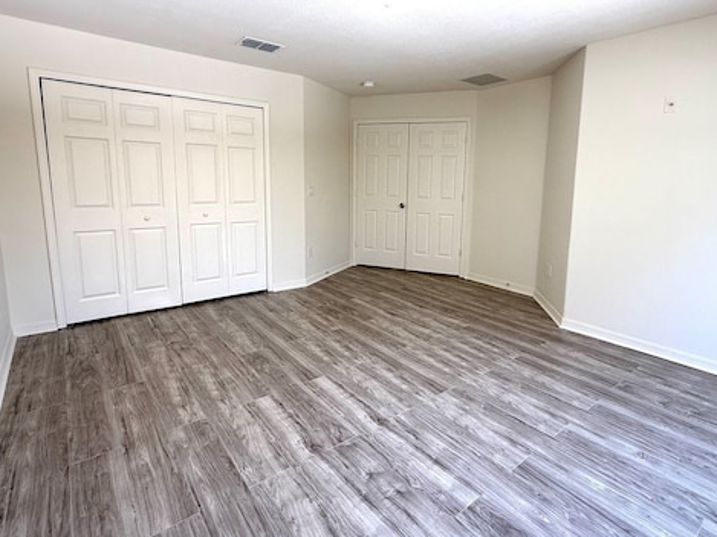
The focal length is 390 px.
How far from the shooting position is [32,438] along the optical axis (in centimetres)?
221

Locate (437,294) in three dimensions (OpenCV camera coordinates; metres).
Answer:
(0.94, 0.28, 4.53)

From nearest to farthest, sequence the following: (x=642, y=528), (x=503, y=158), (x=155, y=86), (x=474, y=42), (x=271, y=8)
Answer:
(x=642, y=528) < (x=271, y=8) < (x=474, y=42) < (x=155, y=86) < (x=503, y=158)

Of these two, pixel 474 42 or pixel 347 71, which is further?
pixel 347 71

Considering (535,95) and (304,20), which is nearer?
(304,20)

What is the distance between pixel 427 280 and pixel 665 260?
2.73 metres

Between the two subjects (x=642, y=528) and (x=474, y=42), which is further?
(x=474, y=42)

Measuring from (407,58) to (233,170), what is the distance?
206 centimetres

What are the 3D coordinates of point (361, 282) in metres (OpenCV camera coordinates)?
(0.07, 0.15, 5.02)

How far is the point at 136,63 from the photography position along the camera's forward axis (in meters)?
3.40

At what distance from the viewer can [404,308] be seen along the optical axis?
4068mm

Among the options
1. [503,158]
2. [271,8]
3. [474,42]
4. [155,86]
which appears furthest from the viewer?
[503,158]

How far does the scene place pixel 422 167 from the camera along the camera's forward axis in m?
5.19

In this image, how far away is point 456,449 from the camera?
2035 mm

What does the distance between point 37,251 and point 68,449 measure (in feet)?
6.41

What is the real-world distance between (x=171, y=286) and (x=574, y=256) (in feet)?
12.3

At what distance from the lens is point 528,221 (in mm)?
4355

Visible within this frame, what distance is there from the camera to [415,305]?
13.7 ft

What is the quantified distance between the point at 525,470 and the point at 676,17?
2.97 meters

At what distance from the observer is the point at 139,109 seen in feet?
11.6

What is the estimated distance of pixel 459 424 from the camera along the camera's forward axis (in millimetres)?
2220

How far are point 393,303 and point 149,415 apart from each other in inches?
95.7

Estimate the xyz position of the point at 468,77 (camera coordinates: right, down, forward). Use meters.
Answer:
(1.21, -2.09, 4.04)
